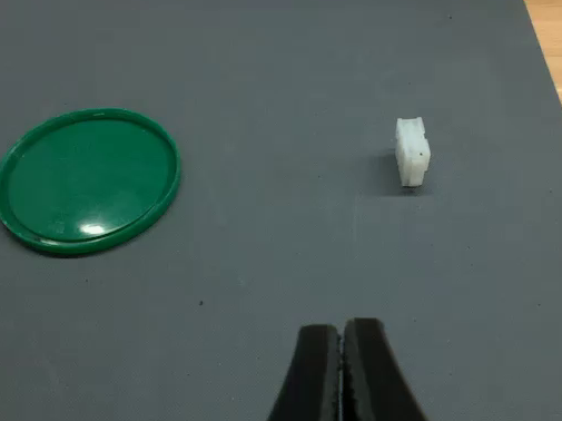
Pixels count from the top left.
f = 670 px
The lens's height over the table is 260 mm.
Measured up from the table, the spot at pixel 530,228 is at 0 mm.
